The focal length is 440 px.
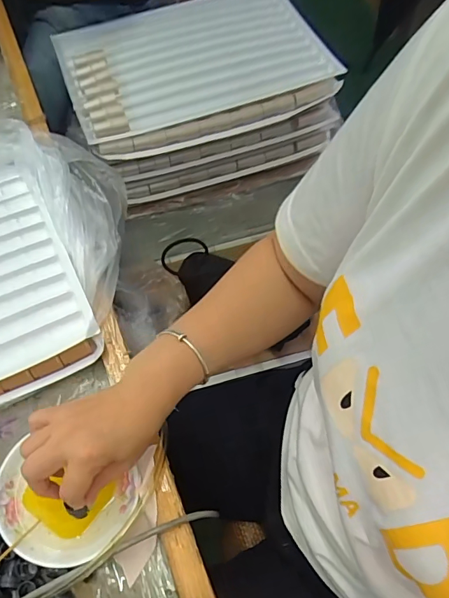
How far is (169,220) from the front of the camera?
93.0 centimetres

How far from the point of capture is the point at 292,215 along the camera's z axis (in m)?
0.38

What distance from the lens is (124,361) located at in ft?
1.49

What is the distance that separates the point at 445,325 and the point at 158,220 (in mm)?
748

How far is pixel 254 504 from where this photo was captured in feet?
1.89

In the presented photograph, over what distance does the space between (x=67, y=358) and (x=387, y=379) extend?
1.073ft

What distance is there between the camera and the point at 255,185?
3.135 feet

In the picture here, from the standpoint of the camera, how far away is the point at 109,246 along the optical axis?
527 mm

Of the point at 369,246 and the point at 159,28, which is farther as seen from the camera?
the point at 159,28

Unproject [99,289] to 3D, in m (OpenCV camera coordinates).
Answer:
(-0.144, -0.007, 0.494)

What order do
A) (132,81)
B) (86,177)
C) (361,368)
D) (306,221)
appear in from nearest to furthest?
(361,368)
(306,221)
(86,177)
(132,81)

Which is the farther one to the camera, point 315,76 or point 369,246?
point 315,76

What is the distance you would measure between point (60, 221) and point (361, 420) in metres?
0.42

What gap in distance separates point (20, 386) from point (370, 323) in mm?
356

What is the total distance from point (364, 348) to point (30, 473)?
262 mm

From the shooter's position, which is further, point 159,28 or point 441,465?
point 159,28

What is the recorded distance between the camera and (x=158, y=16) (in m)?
0.96

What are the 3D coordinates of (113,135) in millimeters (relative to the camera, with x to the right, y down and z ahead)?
(-189, -257, 770)

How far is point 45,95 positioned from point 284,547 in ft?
3.17

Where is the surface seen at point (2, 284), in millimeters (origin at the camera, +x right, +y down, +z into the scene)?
(-258, -14, 491)

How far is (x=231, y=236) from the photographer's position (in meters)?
1.06

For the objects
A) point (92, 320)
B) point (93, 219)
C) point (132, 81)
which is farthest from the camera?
point (132, 81)

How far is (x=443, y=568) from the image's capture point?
0.692 ft
